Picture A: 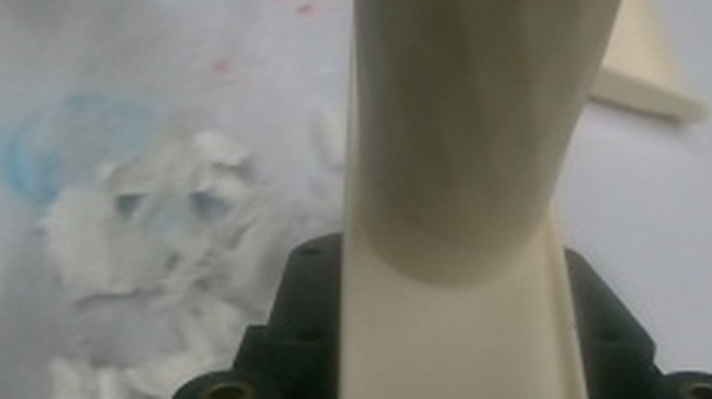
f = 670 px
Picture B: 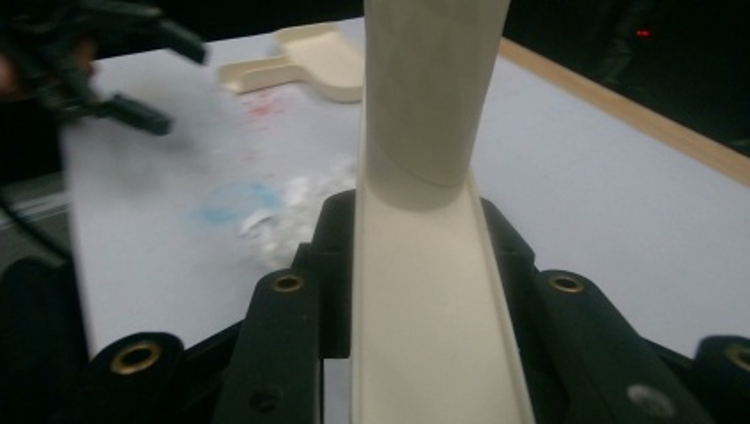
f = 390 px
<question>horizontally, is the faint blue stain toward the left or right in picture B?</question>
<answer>left</answer>
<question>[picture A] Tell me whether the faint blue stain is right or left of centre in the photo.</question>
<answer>left</answer>
